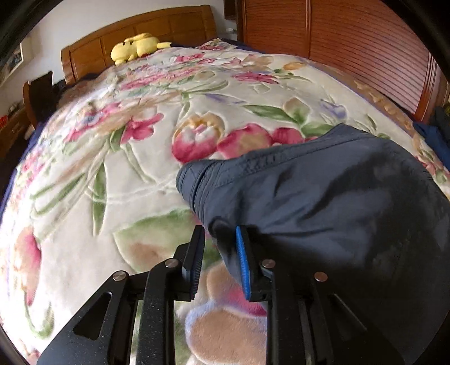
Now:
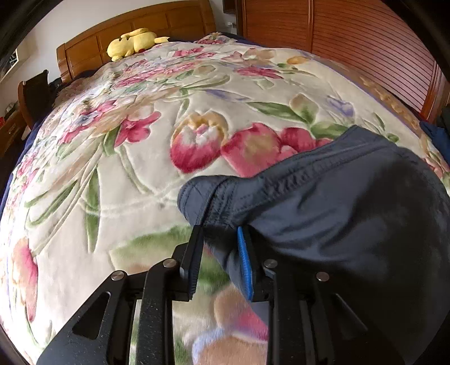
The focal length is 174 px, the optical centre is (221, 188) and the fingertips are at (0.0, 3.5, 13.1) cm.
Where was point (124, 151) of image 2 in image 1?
[129, 147]
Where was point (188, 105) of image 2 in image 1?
[189, 108]
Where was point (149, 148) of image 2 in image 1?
[153, 145]
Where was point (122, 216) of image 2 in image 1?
[126, 203]
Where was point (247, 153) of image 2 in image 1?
[240, 150]
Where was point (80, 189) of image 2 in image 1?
[88, 181]
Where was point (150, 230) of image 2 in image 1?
[151, 213]
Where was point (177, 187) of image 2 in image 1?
[176, 174]
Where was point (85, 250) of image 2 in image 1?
[90, 234]
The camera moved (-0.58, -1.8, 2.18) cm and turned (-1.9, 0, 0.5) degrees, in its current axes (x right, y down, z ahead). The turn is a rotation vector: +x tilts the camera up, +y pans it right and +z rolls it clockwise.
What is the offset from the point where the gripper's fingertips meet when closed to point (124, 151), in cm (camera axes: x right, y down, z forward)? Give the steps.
Same point in image 1: (129, 147)
Lens distortion: too large to triangulate
Estimated depth ≈ 22.6 cm
Right of the camera ≈ -14.4 cm
Down from the camera ≈ -5.5 cm
From the fingertips = (right, down, depth) − fingertips = (-14.4, -5.5, 22.6) − (0.0, 3.5, 13.1) = (-14.4, -9.0, 9.5) cm
Between the fingers? no
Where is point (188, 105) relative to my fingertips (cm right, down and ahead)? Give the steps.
Same point in image 1: (189, 108)
Lens distortion: small
Without the rotation = (189, 108) rotated by (1.9, 0, -0.5) degrees = (188, 101)
Parallax in y = 101 − 105 = -4 px, too small to triangulate
Estimated depth ≈ 27.8 cm
Right of the camera ≈ -5.7 cm
Down from the camera ≈ -14.6 cm
From the fingertips = (right, down, depth) − fingertips = (-5.7, -14.6, 27.8) − (0.0, 3.5, 13.1) = (-5.7, -18.1, 14.7) cm
Between the fingers? no
